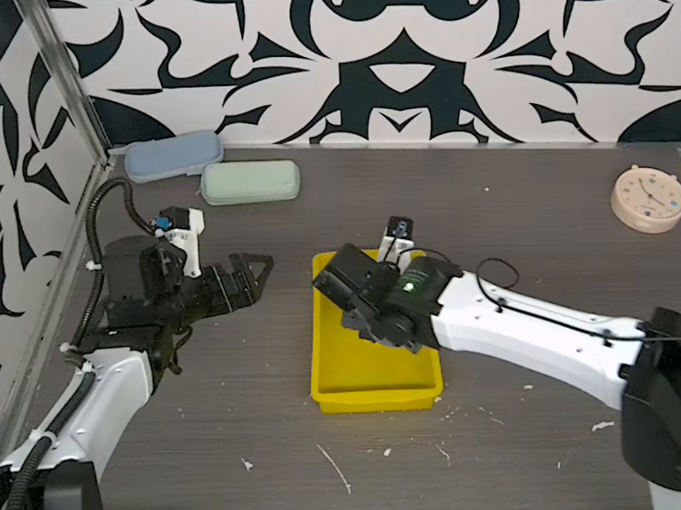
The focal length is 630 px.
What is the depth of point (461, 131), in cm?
125.1
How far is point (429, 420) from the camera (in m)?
0.896
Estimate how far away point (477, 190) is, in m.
1.172
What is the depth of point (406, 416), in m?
0.891
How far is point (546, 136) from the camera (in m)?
1.267
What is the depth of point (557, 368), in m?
0.535
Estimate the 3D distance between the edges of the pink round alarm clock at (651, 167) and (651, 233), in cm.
13.4
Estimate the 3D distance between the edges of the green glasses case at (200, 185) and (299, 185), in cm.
18.2
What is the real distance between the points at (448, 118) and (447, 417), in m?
0.586
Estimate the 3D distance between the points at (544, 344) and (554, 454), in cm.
41.3
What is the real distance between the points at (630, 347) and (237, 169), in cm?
82.0
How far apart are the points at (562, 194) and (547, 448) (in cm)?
47.4
